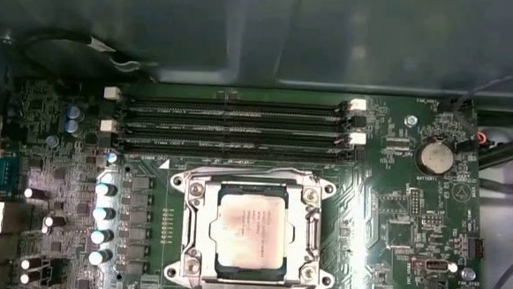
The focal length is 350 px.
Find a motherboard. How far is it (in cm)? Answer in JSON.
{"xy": [184, 201], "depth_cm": 22.0}
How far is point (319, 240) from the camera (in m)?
0.213
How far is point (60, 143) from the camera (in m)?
0.224
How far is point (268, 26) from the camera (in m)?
0.159
